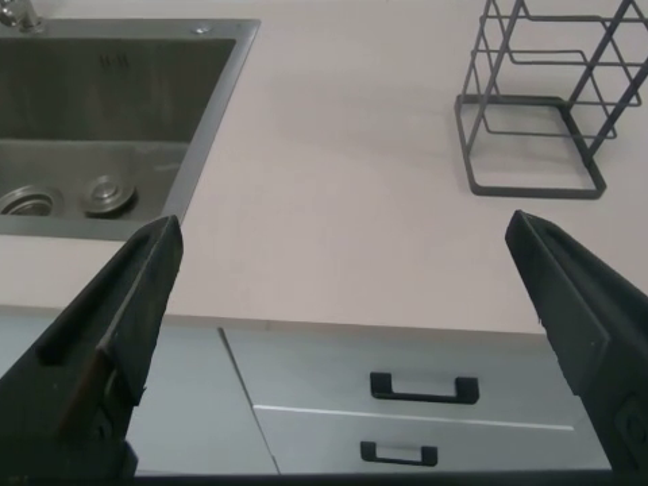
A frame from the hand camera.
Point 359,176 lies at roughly 43 cm from the camera.
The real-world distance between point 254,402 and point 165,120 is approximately 47 cm.
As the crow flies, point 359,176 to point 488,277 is 15 cm.
